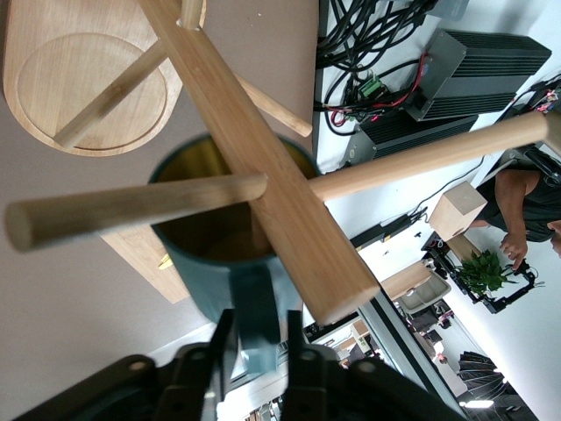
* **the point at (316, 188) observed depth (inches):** 5.0
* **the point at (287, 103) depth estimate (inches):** 17.3
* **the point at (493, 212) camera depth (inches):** 64.2
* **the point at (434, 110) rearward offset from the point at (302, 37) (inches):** 6.2
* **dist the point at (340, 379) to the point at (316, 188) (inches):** 2.6
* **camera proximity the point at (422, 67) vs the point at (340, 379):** point at (340, 379)
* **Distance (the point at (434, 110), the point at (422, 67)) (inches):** 2.8
